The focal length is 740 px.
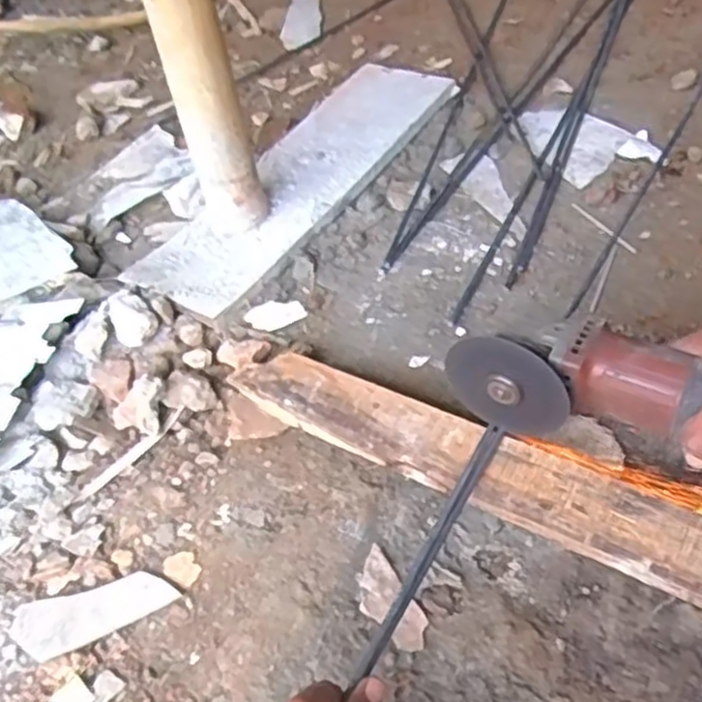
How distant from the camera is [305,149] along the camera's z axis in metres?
0.972

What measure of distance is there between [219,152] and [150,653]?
0.495 meters

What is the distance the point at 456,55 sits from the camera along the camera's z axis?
111.9 centimetres

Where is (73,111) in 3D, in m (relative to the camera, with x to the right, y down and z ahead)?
(-0.426, -0.366, 1.136)

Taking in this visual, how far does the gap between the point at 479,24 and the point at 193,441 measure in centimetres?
83.3

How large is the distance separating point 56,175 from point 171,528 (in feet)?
2.001

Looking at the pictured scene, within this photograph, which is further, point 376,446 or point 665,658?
point 376,446

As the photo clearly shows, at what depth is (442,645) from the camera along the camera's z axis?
54.4 centimetres

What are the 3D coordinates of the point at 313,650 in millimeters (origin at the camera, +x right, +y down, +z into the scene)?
(-27, 217, 539)

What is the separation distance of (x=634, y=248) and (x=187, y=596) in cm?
58.5

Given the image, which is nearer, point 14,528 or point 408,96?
point 14,528

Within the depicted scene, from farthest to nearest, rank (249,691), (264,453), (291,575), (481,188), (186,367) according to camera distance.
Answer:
1. (481,188)
2. (186,367)
3. (264,453)
4. (291,575)
5. (249,691)

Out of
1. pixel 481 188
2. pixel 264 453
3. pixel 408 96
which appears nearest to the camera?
pixel 264 453

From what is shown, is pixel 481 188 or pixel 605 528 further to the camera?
pixel 481 188

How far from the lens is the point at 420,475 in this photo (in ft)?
2.009

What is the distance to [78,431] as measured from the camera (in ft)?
2.301

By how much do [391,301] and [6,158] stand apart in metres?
0.625

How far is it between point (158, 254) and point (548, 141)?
0.517 meters

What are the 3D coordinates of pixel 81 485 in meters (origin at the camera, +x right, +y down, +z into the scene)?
(-0.240, 0.120, 0.662)

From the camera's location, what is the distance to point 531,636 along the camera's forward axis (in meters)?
0.548

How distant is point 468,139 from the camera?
98.8cm

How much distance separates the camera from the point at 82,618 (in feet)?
1.893

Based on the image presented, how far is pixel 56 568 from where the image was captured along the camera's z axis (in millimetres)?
608
